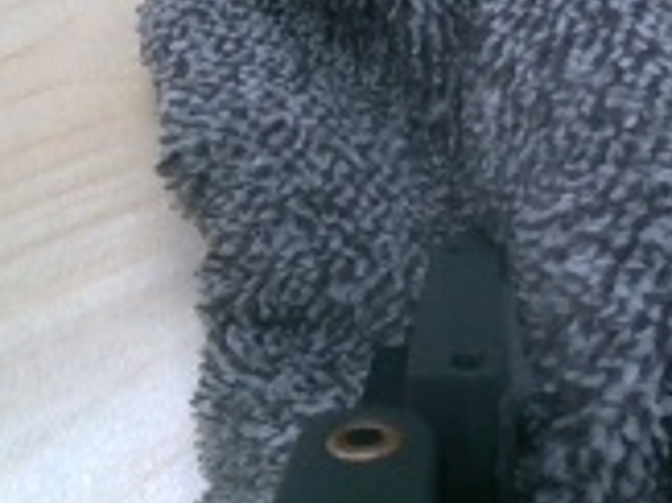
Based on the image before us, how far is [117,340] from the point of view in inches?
4.99

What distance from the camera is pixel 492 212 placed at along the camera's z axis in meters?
0.092

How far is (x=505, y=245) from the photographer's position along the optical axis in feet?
0.294

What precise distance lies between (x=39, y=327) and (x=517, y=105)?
73mm

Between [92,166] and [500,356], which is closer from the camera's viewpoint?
[500,356]

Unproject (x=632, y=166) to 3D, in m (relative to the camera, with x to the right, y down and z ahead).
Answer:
(0.027, -0.008, 0.079)

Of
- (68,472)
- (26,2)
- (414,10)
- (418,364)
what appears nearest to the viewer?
(418,364)

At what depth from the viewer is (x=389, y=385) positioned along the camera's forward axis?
8.4cm

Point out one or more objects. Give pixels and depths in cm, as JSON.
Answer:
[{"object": "grey cloth", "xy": [595, 59], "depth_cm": 8.4}]

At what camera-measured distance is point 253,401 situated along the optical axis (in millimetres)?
100

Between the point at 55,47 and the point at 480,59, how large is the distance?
7.6 centimetres

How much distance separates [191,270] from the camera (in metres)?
0.129

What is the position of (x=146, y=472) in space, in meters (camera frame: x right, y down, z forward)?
(-0.023, 0.028, 0.120)

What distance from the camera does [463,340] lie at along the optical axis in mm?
76

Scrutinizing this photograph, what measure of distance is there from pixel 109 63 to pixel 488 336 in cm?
8.8

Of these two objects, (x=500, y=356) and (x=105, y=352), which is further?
(x=105, y=352)

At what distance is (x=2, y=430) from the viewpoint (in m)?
0.123

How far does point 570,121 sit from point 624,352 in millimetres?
23
